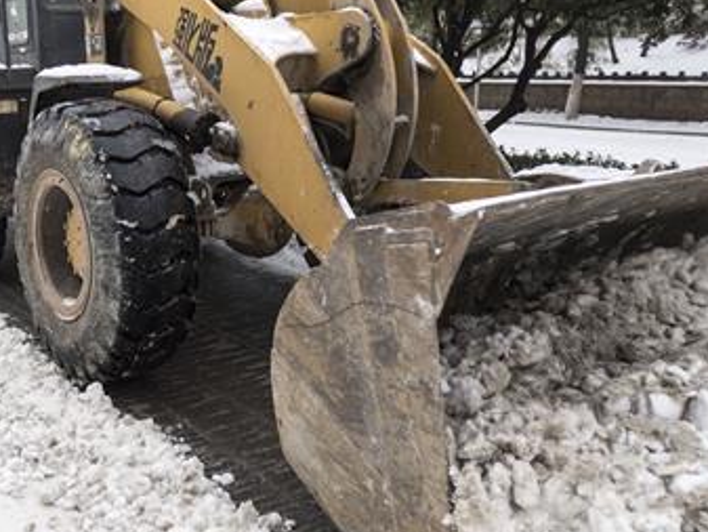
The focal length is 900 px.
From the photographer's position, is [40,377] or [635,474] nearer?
[635,474]

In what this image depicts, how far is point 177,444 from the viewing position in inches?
132

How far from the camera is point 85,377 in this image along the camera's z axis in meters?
3.72

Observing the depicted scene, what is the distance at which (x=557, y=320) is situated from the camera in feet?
9.57

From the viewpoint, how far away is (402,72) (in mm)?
3616

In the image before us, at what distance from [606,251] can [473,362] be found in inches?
28.5

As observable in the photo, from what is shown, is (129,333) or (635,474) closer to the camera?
(635,474)

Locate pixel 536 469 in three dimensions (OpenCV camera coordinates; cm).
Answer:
(44, 51, 243)

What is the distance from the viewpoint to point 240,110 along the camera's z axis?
3463mm

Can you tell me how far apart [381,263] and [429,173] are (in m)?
1.92

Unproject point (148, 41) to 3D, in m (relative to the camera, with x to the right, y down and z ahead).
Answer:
(-1.00, -1.09, 4.21)

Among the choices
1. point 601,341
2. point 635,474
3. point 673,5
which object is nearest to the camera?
point 635,474

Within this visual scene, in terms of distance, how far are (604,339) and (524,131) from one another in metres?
15.5

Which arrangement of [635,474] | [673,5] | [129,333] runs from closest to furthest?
1. [635,474]
2. [129,333]
3. [673,5]

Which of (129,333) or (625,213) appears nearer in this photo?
(625,213)

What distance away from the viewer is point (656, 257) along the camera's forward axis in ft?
10.2

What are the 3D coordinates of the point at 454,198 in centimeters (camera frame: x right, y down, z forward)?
(37, -27, 361)

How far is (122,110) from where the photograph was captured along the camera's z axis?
3691mm

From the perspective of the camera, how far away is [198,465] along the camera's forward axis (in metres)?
3.16

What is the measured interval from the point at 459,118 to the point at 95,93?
1.76 metres

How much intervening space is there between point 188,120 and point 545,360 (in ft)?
5.94

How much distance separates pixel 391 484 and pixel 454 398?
1.09 ft

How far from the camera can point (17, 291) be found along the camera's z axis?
5378 millimetres
